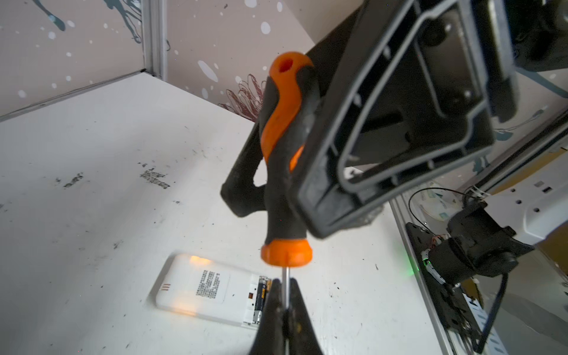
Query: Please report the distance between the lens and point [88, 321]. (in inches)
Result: 7.3 in.
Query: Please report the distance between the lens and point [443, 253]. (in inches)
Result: 14.4 in.
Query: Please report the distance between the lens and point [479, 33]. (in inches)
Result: 2.7 in.
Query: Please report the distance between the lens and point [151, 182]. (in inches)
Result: 12.1 in.
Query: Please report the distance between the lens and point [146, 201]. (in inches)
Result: 11.2 in.
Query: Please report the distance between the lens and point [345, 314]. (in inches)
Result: 10.9 in.
